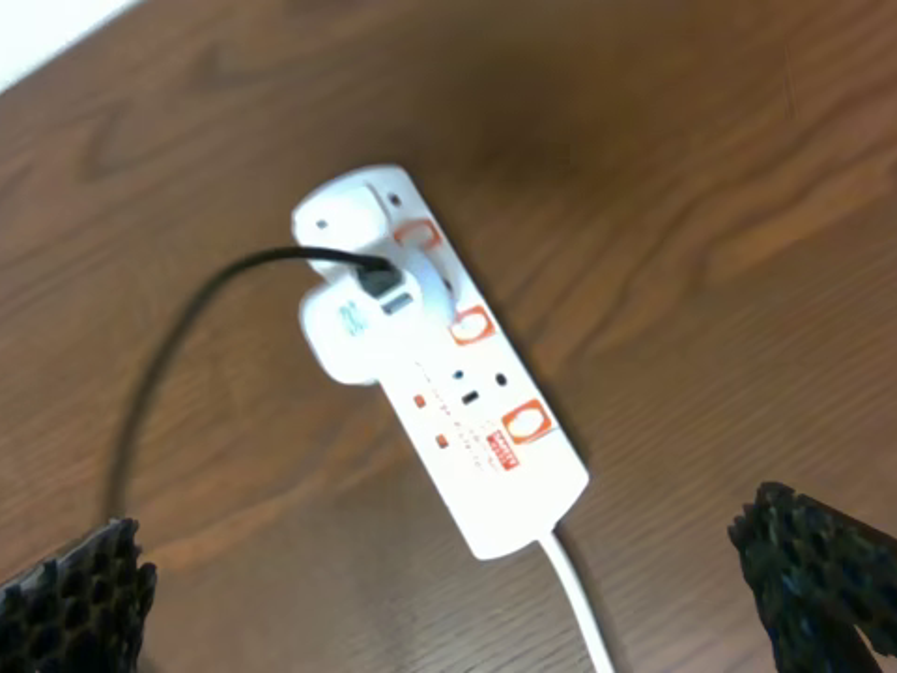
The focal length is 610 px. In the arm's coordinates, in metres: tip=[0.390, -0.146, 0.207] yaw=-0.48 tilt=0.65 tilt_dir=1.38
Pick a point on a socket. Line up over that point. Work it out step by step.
Socket: at (443, 382)
Where the gripper would land: (508, 489)
Error right in the picture ≈ -0.029 m
Error up in the picture ≈ 0.050 m
Picture right, in the arm's axes = (cos(yaw), sin(yaw)) = (cos(-0.48), sin(-0.48)) = (0.887, -0.462)
Picture up, in the arm's axes = (-sin(yaw), cos(yaw)) = (0.462, 0.887)
Move = error right * picture right + error up * picture up = -0.029 * (0.887, -0.462) + 0.050 * (0.462, 0.887) = (-0.003, 0.058) m
Target = tip + move = (0.390, -0.146) + (-0.003, 0.058) = (0.387, -0.088) m
Length of the move = sqrt((-0.003)^2 + 0.058^2) = 0.058 m
Lined up before the move (within 0.02 m)? 0.058 >= 0.02, so no
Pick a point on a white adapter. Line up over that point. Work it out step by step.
White adapter: at (346, 328)
Where the gripper would land: (508, 489)
Error right in the picture ≈ -0.067 m
Error up in the picture ≈ 0.071 m
Picture right, in the arm's axes = (cos(yaw), sin(yaw)) = (cos(-0.48), sin(-0.48)) = (0.887, -0.462)
Picture up, in the arm's axes = (-sin(yaw), cos(yaw)) = (0.462, 0.887)
Move = error right * picture right + error up * picture up = -0.067 * (0.887, -0.462) + 0.071 * (0.462, 0.887) = (-0.027, 0.094) m
Target = tip + move = (0.390, -0.146) + (-0.027, 0.094) = (0.363, -0.052) m
Length of the move = sqrt((-0.027)^2 + 0.094^2) = 0.098 m
Lined up before the move (within 0.02 m)? 0.098 >= 0.02, so no
